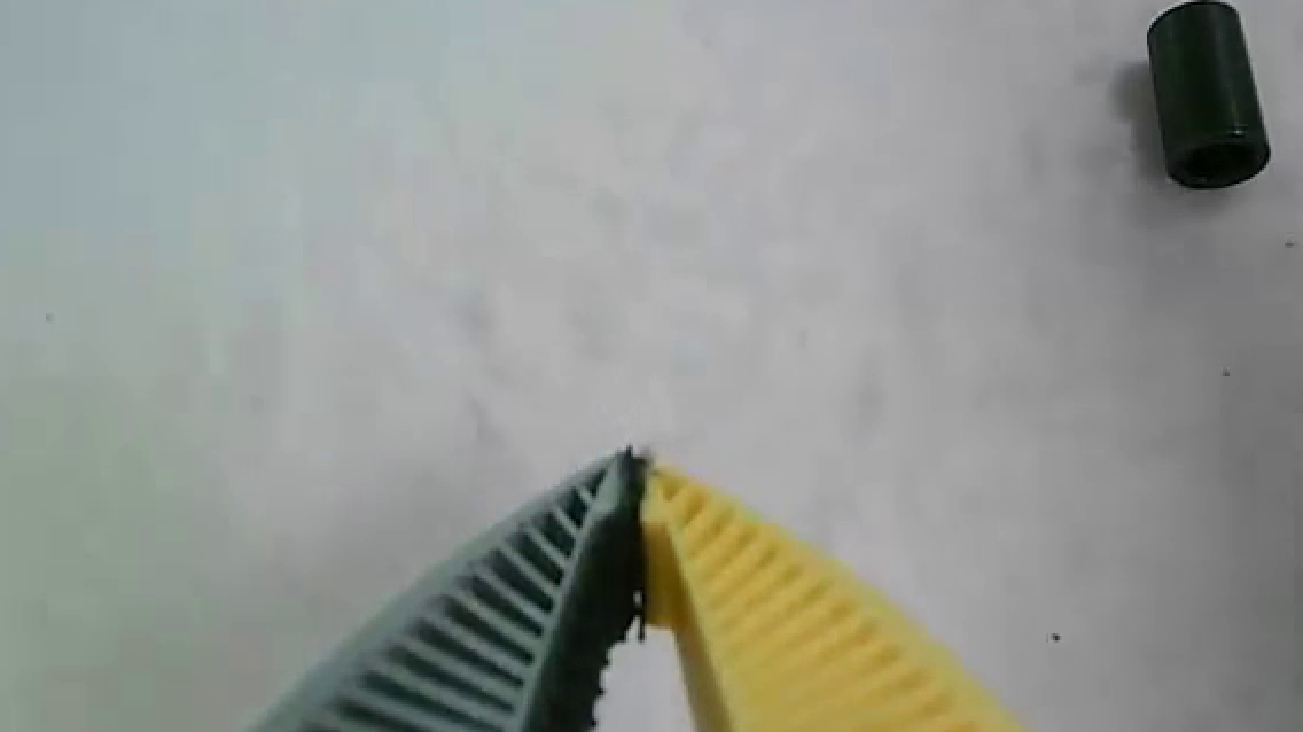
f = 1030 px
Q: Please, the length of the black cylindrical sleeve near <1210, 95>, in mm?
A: approx. 39 millimeters
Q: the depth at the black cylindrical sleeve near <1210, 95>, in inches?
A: approx. 7.8 inches
